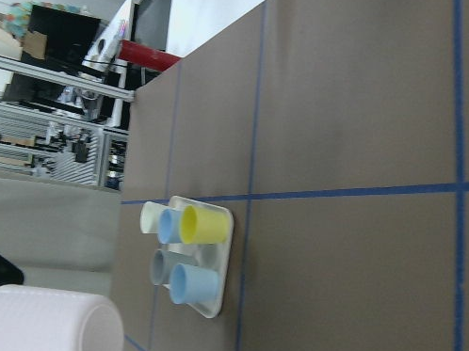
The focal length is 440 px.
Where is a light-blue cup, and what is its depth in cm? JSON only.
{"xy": [194, 283], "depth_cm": 81.1}
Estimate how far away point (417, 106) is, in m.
0.524
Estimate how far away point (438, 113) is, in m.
0.499
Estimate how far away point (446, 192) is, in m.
0.475
